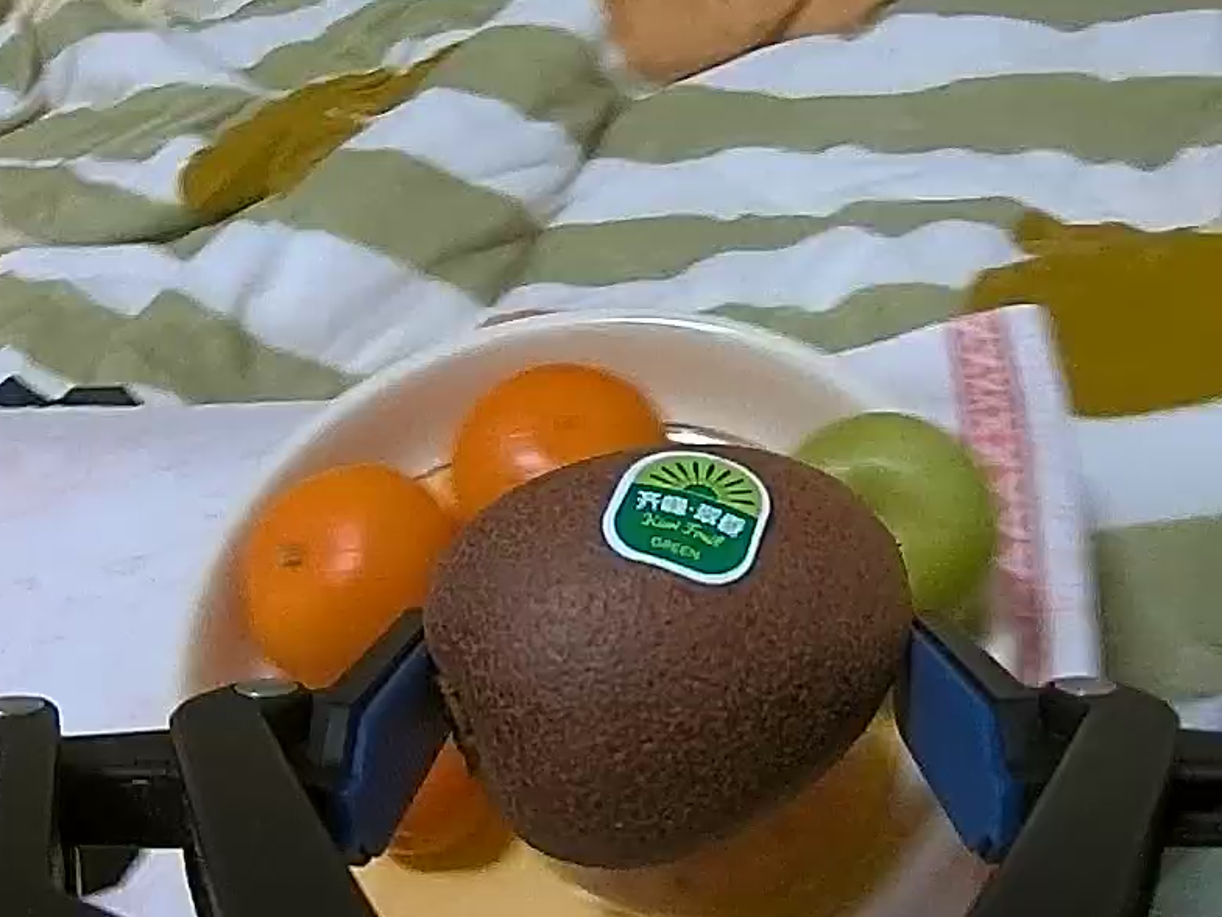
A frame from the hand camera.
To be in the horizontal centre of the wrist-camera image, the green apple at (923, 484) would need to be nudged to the left.
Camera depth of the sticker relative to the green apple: closer.
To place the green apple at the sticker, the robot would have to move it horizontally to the left in the image.
